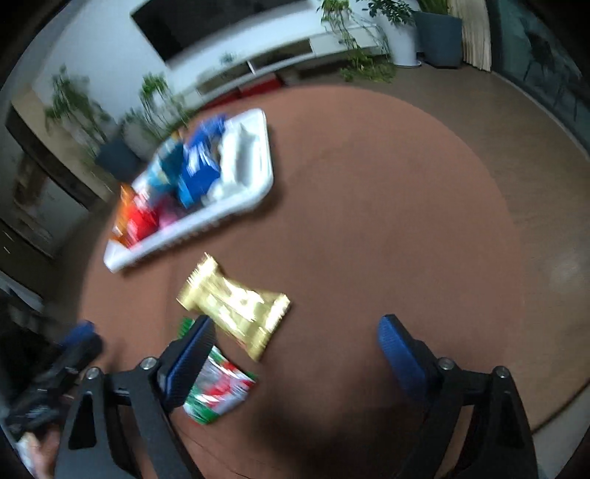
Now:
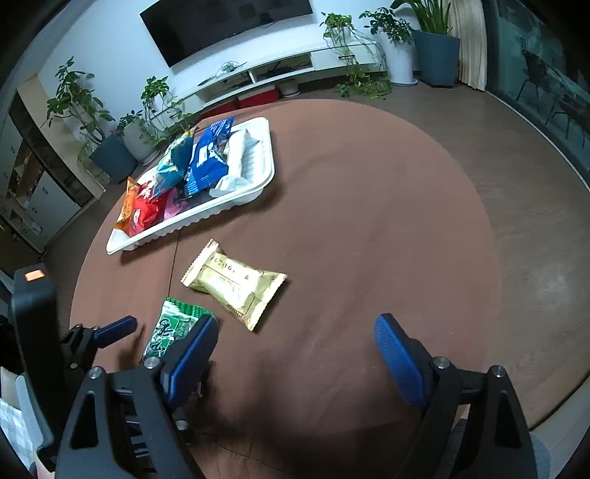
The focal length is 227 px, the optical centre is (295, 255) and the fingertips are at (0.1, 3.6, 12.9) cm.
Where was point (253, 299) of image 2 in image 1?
[254, 326]
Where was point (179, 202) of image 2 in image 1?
[175, 211]
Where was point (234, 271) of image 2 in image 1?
[231, 294]
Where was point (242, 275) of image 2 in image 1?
[239, 300]
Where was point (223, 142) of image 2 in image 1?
[216, 144]
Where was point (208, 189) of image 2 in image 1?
[203, 198]
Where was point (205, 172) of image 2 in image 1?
[197, 179]
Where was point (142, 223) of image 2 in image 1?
[137, 235]
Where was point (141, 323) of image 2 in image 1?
[145, 344]
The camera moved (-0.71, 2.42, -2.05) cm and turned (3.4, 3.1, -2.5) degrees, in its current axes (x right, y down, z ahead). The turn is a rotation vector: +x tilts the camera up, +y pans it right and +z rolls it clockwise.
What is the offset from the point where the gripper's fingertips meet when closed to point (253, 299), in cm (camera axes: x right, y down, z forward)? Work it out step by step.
Match in image 1: (254, 326)
Lens distortion: small
With the camera's turn undone = (254, 326) rotated by (-3.4, -3.1, 2.5) degrees = (237, 340)
Parallax in y = 340 - 299 = 41 px
Pixels from centre = 340 - 255 = 85 px
Depth = (focal length × move down - pixels from centre × move ahead) / parallax = (227 × 2.42 - 85 × (-2.05)) / 41 = (549.34 - (-174.25)) / 41 = 723.59 / 41 = 17.6 cm
Right of the camera = (x - centre x) × depth / focal length = (253 - 295) × 17.6 / 227 = -3.3 cm
Down from the camera = (y - centre y) × depth / focal length = (299 - 255) × 17.6 / 227 = 3.4 cm
From the fingertips = (right, down, depth) - fingertips = (-3.3, 3.4, 17.6) - (0.1, 3.6, 12.9) = (-3.4, -0.2, 4.7) cm
Would closing now pinch that exact spot? no
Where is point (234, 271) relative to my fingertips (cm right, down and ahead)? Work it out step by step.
Match in image 1: (231, 294)
Lens distortion: small
With the camera's turn undone = (231, 294) rotated by (-3.4, -3.1, 2.5) degrees = (215, 306)
Parallax in y = 306 - 271 = 35 px
Pixels from centre = 306 - 255 = 51 px
Depth = (focal length × move down - pixels from centre × move ahead) / parallax = (227 × 2.42 - 51 × (-2.05)) / 35 = (549.34 - (-104.55)) / 35 = 653.89 / 35 = 18.7 cm
Right of the camera = (x - centre x) × depth / focal length = (234 - 295) × 18.7 / 227 = -5.0 cm
Down from the camera = (y - centre y) × depth / focal length = (271 - 255) × 18.7 / 227 = 1.3 cm
From the fingertips = (right, down, depth) - fingertips = (-5.0, 1.3, 18.7) - (0.1, 3.6, 12.9) = (-5.1, -2.3, 5.8) cm
Would closing now pinch that exact spot? no
